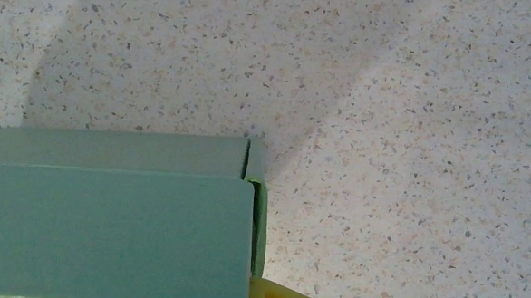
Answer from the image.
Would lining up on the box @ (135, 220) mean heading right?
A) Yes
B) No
B
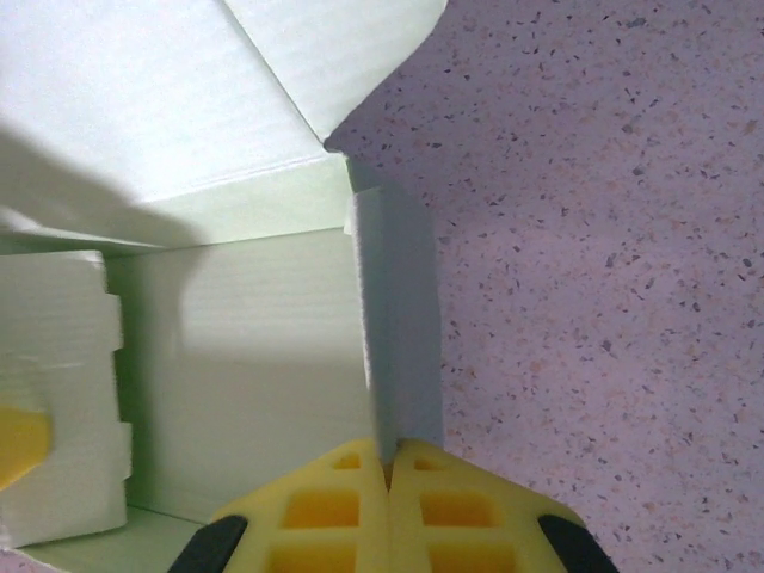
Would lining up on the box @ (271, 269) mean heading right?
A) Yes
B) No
B
